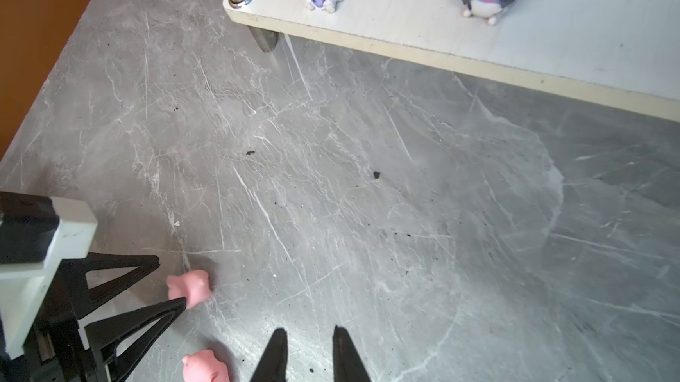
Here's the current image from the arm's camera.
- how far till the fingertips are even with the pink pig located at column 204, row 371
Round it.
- 3 inches more.
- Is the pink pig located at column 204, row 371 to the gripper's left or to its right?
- Should be left.
